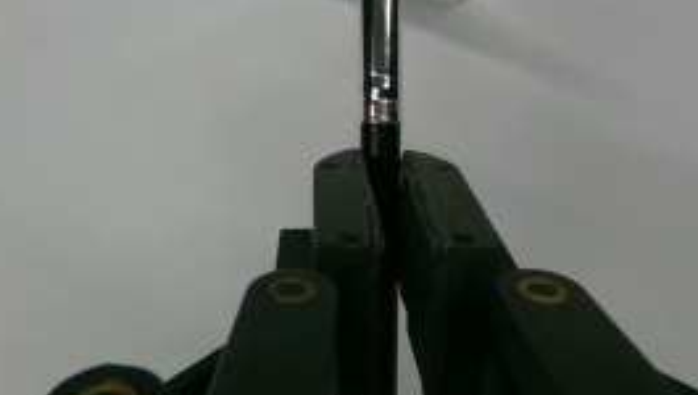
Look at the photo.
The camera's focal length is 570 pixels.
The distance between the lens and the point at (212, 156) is 0.19 m.
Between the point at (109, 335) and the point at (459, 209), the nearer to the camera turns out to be the point at (459, 209).
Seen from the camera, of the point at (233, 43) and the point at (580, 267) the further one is the point at (233, 43).
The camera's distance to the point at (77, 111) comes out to 0.19 m.
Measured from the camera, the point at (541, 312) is 0.07 m away.
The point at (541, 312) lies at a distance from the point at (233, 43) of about 0.16 m.
